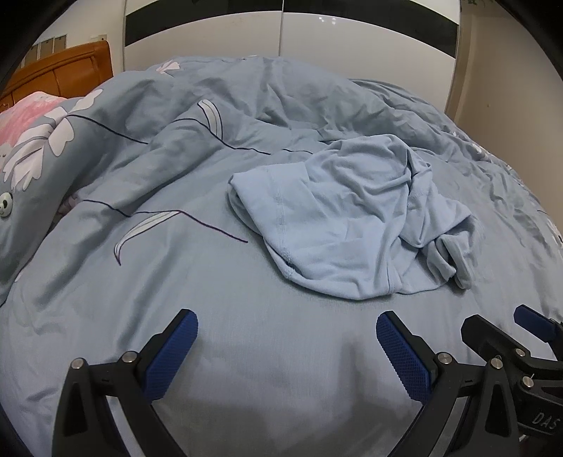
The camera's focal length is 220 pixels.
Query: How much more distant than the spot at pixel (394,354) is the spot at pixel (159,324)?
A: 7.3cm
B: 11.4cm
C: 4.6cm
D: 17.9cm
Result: C
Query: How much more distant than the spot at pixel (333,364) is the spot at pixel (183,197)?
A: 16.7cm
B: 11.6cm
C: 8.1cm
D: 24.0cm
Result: C
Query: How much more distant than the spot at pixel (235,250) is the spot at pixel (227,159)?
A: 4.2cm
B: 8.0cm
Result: B
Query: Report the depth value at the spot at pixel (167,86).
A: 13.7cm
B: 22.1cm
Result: B
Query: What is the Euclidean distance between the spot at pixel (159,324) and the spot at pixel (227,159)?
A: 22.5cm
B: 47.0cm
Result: A
